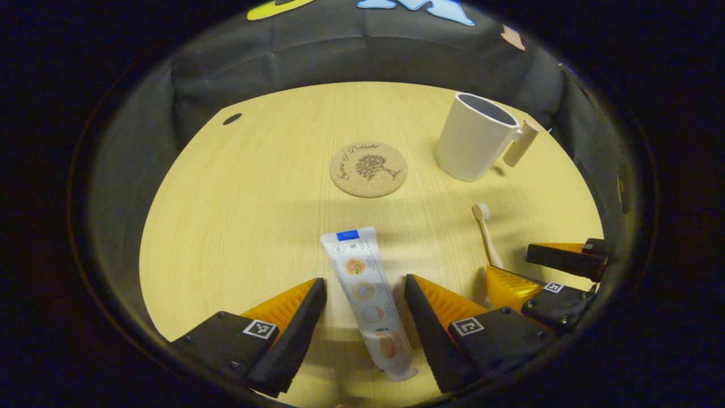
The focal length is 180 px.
Please report the distance between the lens and the toothpaste @ <367, 300>. Answer in millimeters. A rough figure will do.
138
Camera-to-pale wood-grain desktop @ <255, 192> range, in millimeters? A rough figure will do.
204
Give the depth of the point at <468, 297> relative to the camera. Answer in millimeters. A rough figure will do.
140
Measure the pale wood-grain desktop @ <255, 192> to the point at <468, 297>, straight line. Answer in millimeters. A rough figure will do.
284
distance camera the point at <319, 101>
Answer in millimeters. A rough figure will do.
324
